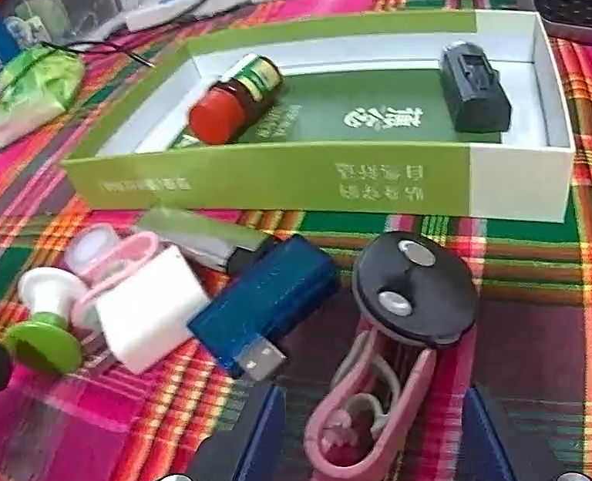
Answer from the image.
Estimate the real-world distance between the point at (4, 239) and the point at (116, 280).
About 5.9 inches
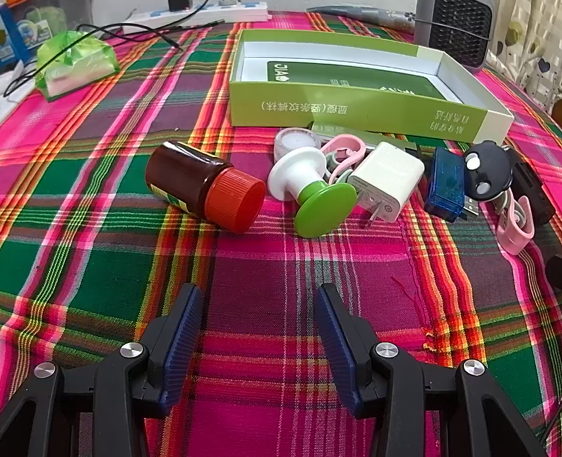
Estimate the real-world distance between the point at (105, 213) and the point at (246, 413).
About 5.0 inches
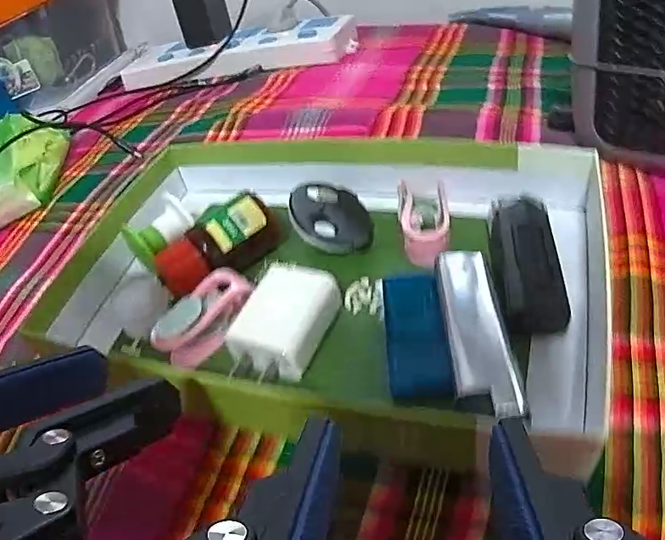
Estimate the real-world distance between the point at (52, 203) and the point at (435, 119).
About 11.6 inches
